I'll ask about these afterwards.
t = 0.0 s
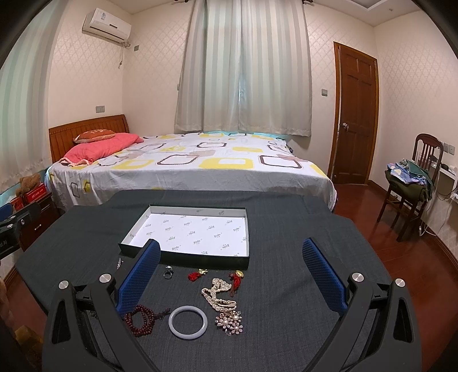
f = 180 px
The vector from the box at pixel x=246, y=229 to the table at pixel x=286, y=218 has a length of 158 millimetres.
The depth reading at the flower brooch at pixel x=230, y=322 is 235 millimetres.
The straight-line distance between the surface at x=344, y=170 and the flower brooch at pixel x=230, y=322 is 2498 millimetres.
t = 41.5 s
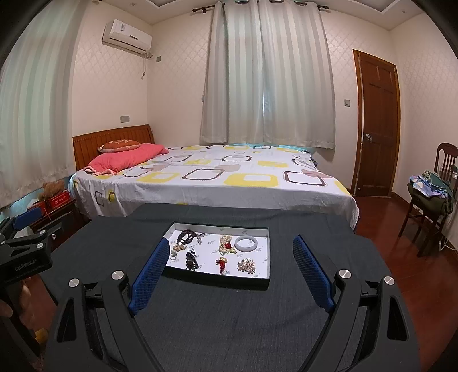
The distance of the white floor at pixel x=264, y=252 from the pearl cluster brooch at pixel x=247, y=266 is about 76 millimetres.
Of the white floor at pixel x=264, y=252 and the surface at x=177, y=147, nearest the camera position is the white floor at pixel x=264, y=252.
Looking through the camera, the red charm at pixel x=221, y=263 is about 438 millimetres away.
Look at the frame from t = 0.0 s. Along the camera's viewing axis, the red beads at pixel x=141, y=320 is 222 millimetres out.
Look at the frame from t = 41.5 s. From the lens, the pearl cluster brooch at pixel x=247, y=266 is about 422 millimetres away.
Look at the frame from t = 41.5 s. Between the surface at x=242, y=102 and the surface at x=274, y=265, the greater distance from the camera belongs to the surface at x=242, y=102.
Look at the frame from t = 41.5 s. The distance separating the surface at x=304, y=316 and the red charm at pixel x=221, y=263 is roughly 252 millimetres.
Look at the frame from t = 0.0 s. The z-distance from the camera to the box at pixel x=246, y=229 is 472 millimetres.
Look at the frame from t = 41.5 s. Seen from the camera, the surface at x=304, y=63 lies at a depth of 1516 millimetres.
